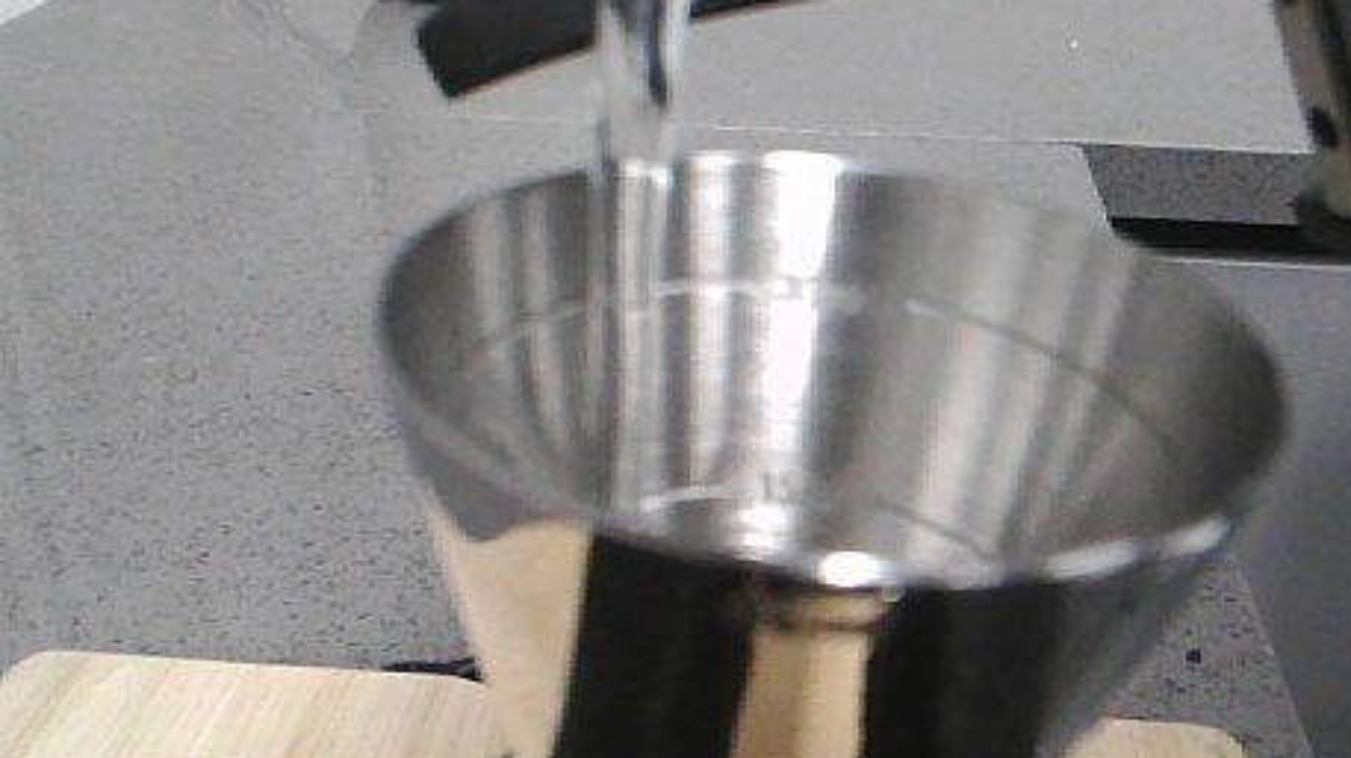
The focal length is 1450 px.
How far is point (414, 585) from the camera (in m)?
0.39
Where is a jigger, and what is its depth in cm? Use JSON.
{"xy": [830, 467], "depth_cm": 11.5}
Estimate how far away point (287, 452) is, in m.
0.44
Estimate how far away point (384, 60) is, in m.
0.81
